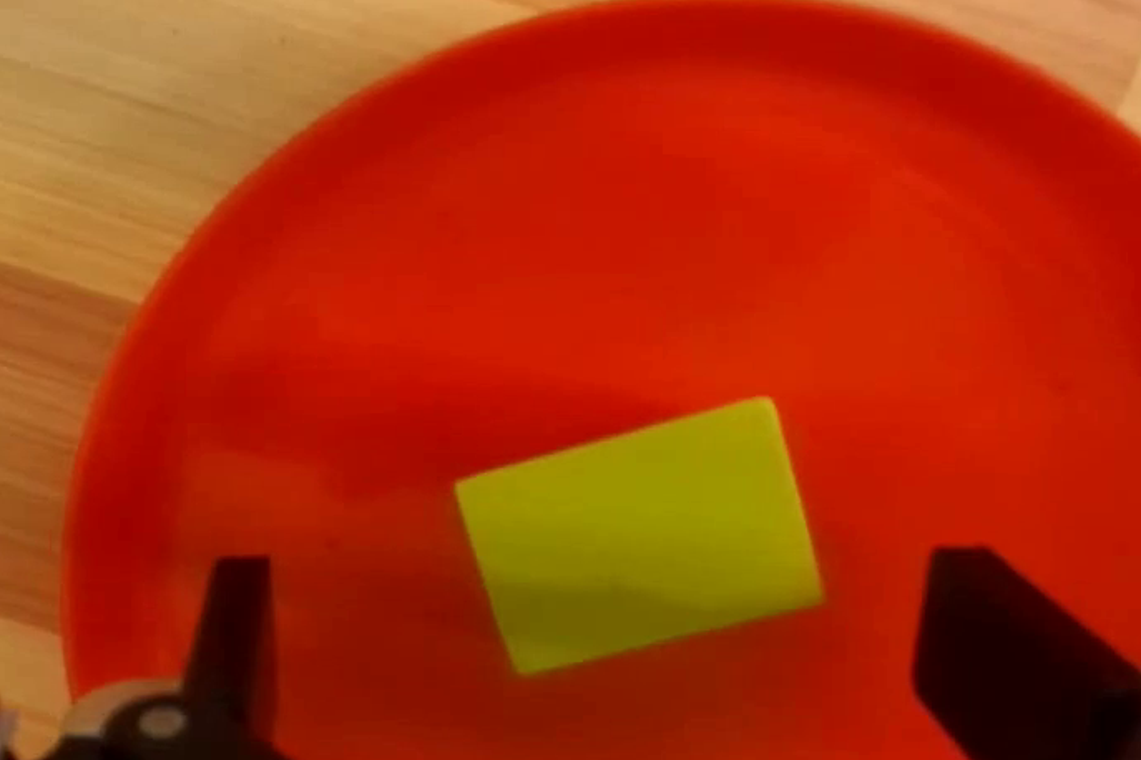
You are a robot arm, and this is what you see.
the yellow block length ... 2 inches
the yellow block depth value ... 7 inches
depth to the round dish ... 7 inches
